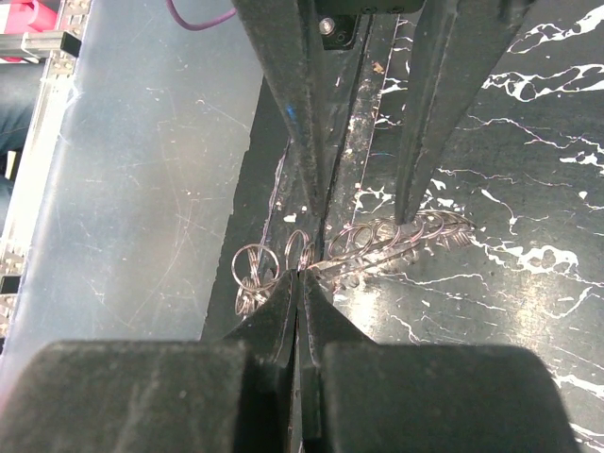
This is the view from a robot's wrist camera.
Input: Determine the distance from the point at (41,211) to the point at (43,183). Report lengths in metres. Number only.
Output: 0.048
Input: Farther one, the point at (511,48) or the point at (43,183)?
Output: point at (43,183)
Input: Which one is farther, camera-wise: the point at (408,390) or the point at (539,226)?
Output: point at (539,226)
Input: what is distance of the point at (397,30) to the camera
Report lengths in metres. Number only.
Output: 0.398
